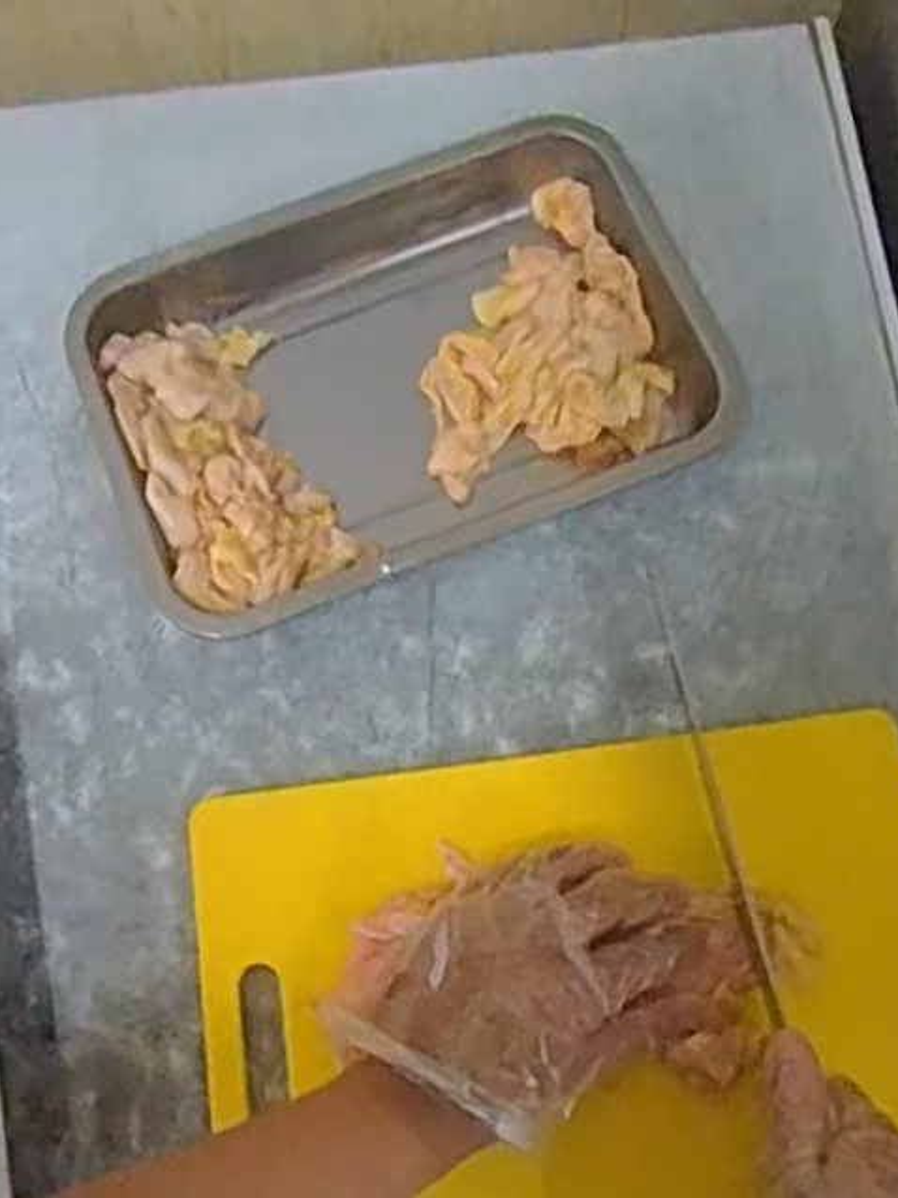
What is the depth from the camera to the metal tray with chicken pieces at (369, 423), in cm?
62.7
